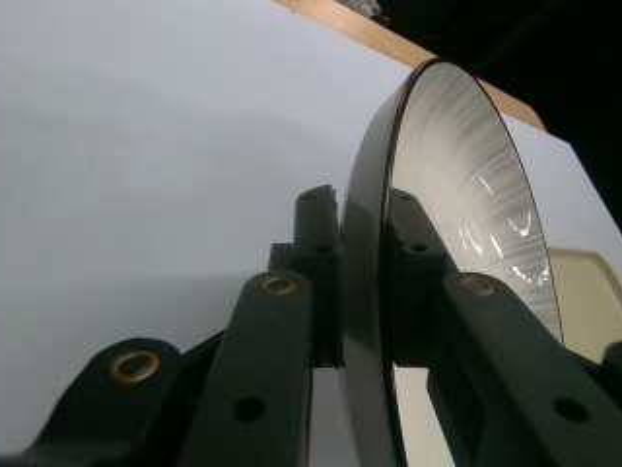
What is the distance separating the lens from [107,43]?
22.6 cm

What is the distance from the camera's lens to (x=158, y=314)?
0.175 metres

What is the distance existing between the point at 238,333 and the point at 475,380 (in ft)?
0.120

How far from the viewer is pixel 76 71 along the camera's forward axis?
20.8 centimetres

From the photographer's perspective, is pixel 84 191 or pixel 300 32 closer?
pixel 84 191

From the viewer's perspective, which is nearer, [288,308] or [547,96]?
[288,308]

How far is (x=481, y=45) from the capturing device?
1.415 metres

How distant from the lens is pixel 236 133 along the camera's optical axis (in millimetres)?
249

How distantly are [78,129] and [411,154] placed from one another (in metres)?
0.151

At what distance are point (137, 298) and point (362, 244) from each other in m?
0.115

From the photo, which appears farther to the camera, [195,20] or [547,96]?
[547,96]

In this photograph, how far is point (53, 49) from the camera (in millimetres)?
206

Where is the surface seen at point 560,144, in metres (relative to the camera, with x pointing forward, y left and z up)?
(0.699, -0.425, 0.150)

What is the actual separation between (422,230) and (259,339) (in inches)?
1.81

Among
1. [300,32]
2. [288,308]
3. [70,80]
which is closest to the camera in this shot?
[288,308]

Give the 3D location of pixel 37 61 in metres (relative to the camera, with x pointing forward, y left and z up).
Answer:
(0.199, 0.128, 0.081)

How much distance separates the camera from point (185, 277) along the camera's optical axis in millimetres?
189

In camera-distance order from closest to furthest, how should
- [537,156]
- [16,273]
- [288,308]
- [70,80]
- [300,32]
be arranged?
1. [288,308]
2. [16,273]
3. [70,80]
4. [300,32]
5. [537,156]

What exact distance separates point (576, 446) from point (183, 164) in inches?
8.11

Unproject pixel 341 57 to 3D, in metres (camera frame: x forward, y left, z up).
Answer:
(0.370, -0.027, 0.155)

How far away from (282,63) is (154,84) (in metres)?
0.112

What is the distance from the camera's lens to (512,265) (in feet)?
0.697

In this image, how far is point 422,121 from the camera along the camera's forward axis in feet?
0.590
